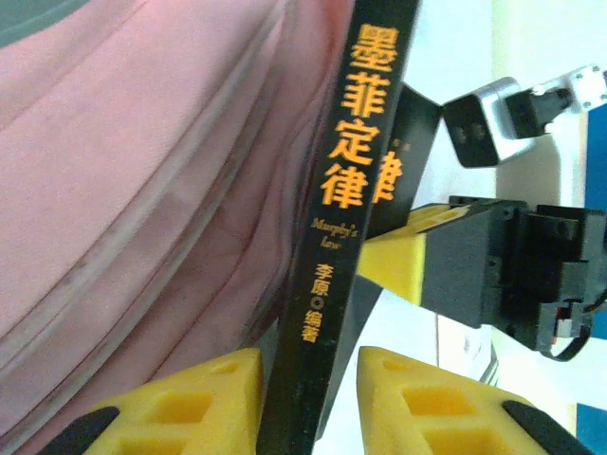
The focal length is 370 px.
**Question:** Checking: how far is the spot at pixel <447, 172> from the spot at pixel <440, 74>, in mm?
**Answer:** I get 111 mm.

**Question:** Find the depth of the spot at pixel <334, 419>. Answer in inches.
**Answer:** Somewhere near 10.8 in.

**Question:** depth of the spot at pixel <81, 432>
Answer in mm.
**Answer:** Looks like 56 mm.

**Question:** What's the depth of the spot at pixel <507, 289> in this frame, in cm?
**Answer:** It's about 18.7 cm away.

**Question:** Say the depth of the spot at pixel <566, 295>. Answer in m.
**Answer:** Roughly 0.163 m from the viewpoint.

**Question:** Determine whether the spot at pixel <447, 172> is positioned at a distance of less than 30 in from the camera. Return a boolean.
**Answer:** true

